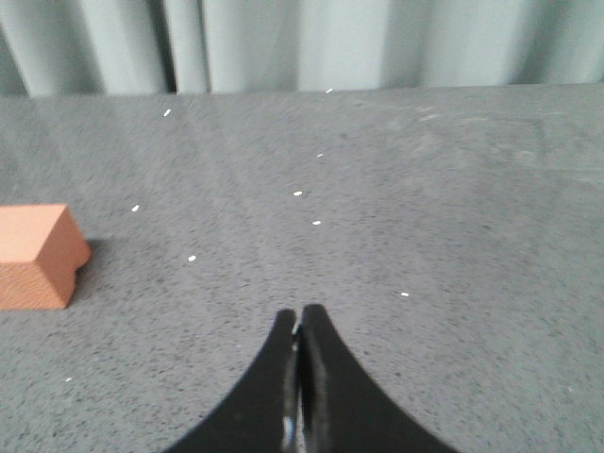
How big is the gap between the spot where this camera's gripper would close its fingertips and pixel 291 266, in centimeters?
29.0

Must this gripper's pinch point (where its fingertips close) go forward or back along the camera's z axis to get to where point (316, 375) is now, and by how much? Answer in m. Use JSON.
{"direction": "back", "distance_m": 0.034}

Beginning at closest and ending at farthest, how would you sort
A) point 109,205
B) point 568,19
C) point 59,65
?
point 109,205 < point 568,19 < point 59,65

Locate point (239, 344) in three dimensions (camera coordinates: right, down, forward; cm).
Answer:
(-4.5, 9.8, 35.1)

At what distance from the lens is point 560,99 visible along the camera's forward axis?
59.0cm

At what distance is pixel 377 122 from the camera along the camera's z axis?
22.50 inches

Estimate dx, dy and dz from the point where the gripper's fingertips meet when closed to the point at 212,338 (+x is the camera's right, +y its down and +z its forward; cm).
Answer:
(-6.9, 6.2, 24.0)

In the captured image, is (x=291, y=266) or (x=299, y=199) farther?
(x=299, y=199)

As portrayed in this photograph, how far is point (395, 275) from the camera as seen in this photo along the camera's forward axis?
1.292 ft

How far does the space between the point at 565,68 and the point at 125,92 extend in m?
0.597

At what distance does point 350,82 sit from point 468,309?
37.6 centimetres

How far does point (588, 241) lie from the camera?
1.352 ft

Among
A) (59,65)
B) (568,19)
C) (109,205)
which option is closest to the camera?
(109,205)

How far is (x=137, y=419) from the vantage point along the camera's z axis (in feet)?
1.026

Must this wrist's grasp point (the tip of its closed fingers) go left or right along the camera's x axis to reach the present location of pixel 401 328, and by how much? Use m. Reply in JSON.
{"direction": "right", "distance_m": 0.075}

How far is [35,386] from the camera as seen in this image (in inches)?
13.13

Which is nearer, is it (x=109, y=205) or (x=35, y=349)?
(x=35, y=349)

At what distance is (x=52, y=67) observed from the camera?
0.643 metres

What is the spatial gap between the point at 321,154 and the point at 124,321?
27.3 cm

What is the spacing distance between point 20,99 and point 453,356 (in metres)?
0.641

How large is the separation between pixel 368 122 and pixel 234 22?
0.676 feet

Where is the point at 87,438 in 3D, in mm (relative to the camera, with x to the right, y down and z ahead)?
(-138, 145, 305)

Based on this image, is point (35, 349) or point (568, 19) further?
point (568, 19)

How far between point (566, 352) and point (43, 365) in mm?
380

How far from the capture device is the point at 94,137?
0.572 meters

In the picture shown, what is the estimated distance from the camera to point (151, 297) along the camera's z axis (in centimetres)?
38.8

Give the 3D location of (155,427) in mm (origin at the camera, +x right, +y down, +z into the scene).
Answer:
(-95, 139, 309)
